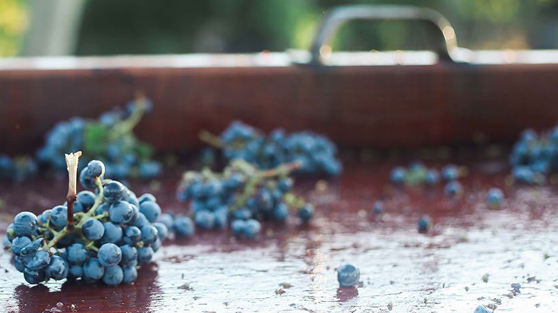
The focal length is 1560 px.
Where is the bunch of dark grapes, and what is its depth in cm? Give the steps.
Pixel: (89, 231)
Edge pixels: (5, 249), (169, 215)
Size in the image = sqrt((169 - 5)^2 + (249 - 215)^2) = 167 px
Physical size ≈ 11.7 cm
Distance = focal length * physical size / size in the image = 1560 * 11.7 / 167 = 109.3 cm
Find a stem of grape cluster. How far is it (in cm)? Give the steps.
Pixel: (71, 187)
Edge pixels: (68, 231), (73, 152)
Size in the image = sqrt((73 - 68)^2 + (231 - 152)^2) = 79 px
Physical size ≈ 5.3 cm
Distance = focal length * physical size / size in the image = 1560 * 5.3 / 79 = 104.7 cm
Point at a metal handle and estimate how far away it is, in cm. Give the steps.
Pixel: (386, 13)
Edge pixels: (317, 27), (455, 30)
Size in the image = sqrt((455 - 317)^2 + (30 - 27)^2) = 138 px
Physical size ≈ 13.7 cm
Distance = focal length * physical size / size in the image = 1560 * 13.7 / 138 = 154.9 cm
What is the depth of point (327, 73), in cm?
154.9
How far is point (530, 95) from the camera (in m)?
1.597
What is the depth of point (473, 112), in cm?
158.5
